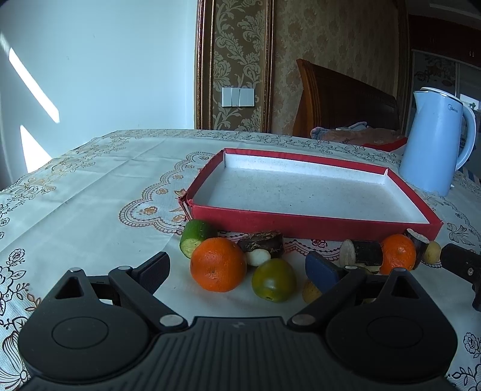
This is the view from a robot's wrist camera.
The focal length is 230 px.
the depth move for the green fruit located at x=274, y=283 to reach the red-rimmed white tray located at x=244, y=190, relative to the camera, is farther
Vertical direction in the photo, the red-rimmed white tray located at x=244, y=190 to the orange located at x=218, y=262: down.
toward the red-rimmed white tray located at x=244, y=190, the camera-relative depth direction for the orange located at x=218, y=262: farther
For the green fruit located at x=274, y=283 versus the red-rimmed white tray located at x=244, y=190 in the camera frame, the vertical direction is down.
